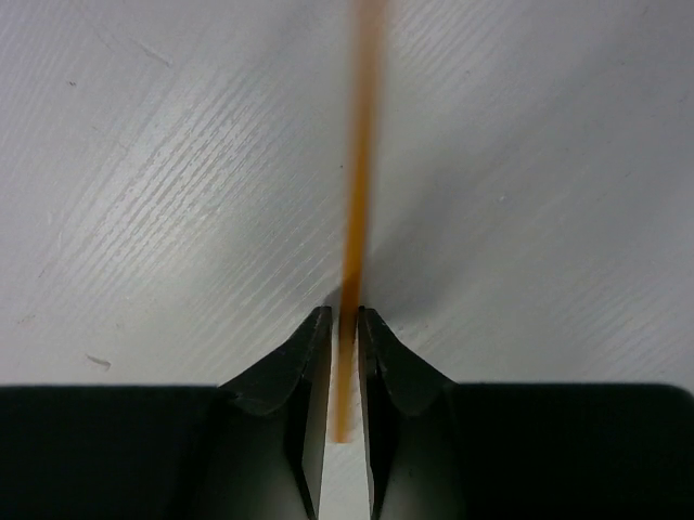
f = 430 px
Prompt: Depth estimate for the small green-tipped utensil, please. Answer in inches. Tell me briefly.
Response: I can't answer that: there isn't a small green-tipped utensil in the photo.

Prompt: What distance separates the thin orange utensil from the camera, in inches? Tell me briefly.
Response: Somewhere near 5.2 inches.

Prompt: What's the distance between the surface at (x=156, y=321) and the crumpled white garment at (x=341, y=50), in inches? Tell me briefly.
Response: This image doesn't seem to have a crumpled white garment in it.

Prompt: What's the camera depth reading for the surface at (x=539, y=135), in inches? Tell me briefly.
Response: Estimated at 5.0 inches.

